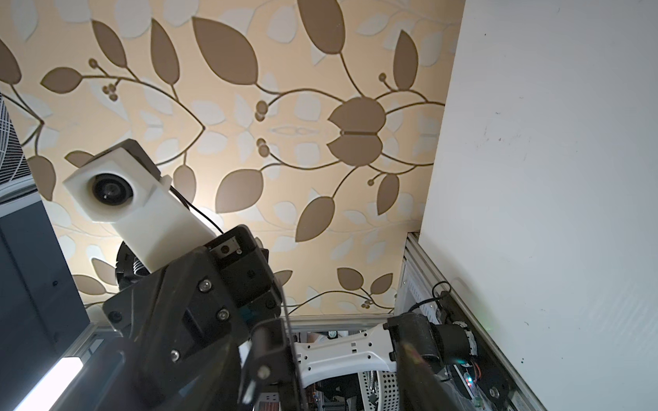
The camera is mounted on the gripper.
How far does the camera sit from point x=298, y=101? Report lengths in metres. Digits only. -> 0.603
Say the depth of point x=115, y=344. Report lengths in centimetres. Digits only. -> 10.5
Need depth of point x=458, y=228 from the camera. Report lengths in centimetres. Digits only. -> 54.1
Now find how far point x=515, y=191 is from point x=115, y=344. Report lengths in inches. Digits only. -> 18.7
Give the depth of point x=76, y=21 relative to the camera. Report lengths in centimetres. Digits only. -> 50.6
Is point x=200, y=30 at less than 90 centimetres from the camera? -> Yes
